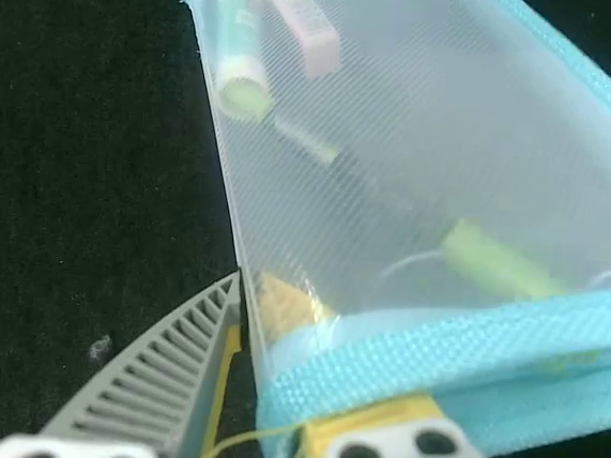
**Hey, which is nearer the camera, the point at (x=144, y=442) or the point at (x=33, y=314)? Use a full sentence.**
The point at (x=144, y=442) and the point at (x=33, y=314) differ in depth, and the closer of them is the point at (x=144, y=442).

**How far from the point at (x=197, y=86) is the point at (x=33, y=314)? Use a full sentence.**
The distance of the point at (x=33, y=314) from the point at (x=197, y=86) is about 16.0 centimetres.

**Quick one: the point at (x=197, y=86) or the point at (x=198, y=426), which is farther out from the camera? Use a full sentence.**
Of the pair the point at (x=198, y=426) and the point at (x=197, y=86), the one farther out is the point at (x=197, y=86).

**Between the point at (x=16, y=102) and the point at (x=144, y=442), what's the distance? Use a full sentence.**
Taking depth into account, the point at (x=16, y=102) and the point at (x=144, y=442) are 27.5 centimetres apart.

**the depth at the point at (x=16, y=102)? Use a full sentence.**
Measured from the camera, the point at (x=16, y=102) is 28.5 centimetres away.

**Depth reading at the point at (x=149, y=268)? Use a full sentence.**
Measured from the camera, the point at (x=149, y=268) is 27.8 centimetres away.

